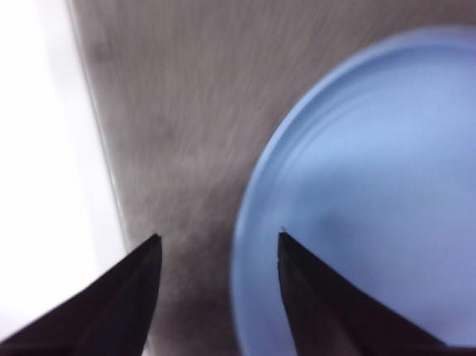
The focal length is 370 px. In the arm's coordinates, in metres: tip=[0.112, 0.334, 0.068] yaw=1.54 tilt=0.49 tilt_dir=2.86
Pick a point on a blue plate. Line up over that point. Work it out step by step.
Blue plate: pixel (365, 173)
Going straight down, the gripper lands at: (207, 232)
Gap right in the picture: about 0.073 m
Gap up in the picture: about 0.028 m
Picture right, in the arm's axes = (cos(yaw), sin(yaw)) = (cos(1.54), sin(1.54)) = (0.031, 1.000)
Picture up, in the arm's axes = (-sin(yaw), cos(yaw)) = (-1.000, 0.031)
Move = gap right * picture right + gap up * picture up = 0.073 * (0.031, 1.000) + 0.028 * (-1.000, 0.031) = (-0.026, 0.074) m
New position = tip + move = (0.112, 0.334) + (-0.026, 0.074) = (0.086, 0.408) m
Length of the move = sqrt((-0.026)^2 + 0.074^2) = 0.078 m
Lined up before moving (within 0.02 m)? 0.078 >= 0.02, so no
